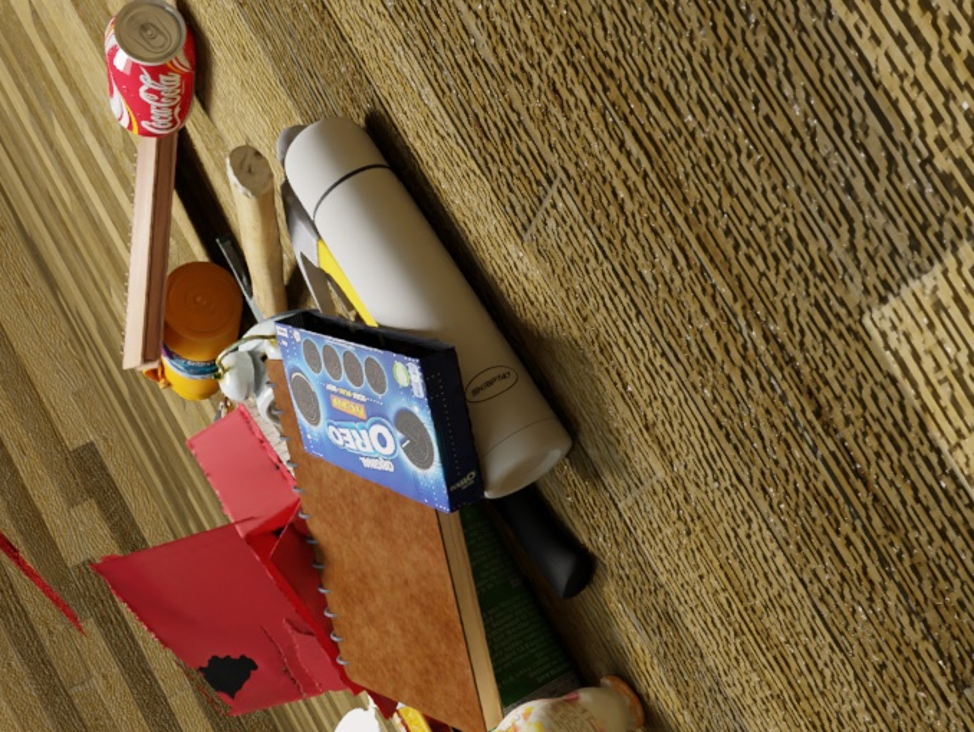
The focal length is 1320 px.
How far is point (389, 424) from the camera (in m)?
0.677
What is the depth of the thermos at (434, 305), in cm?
69.4
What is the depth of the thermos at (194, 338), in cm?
129.7
